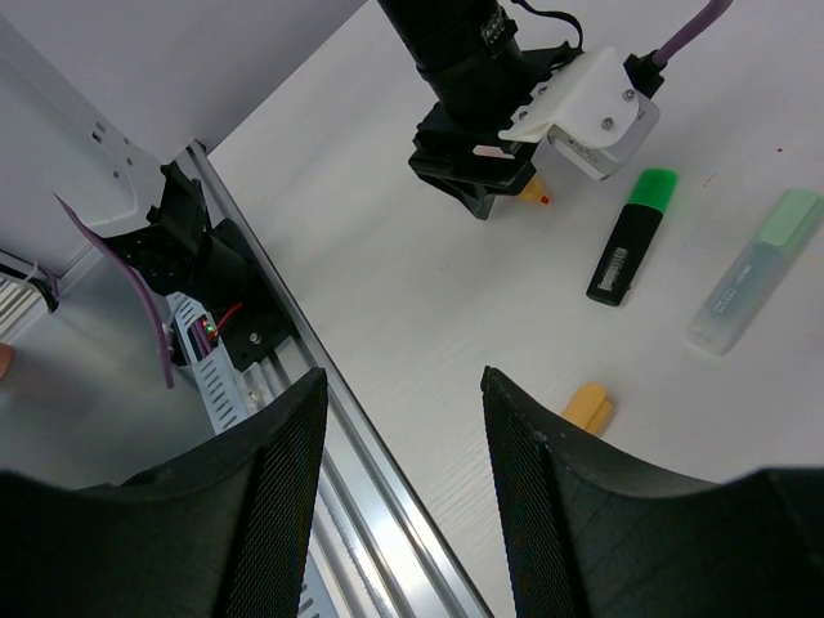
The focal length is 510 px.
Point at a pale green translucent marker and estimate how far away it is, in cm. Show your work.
Position in the image: (791, 224)
Edges: (701, 348), (813, 193)
Apparent size = √((813 − 701)² + (348 − 193)²) = 191 px
Physical size ≈ 11.5 cm
Distance from the camera = focal length × physical size / apparent size = 510 × 11.5 / 191 = 30.7 cm
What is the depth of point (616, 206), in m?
0.374
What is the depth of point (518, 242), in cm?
40.1
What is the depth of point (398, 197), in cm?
48.2
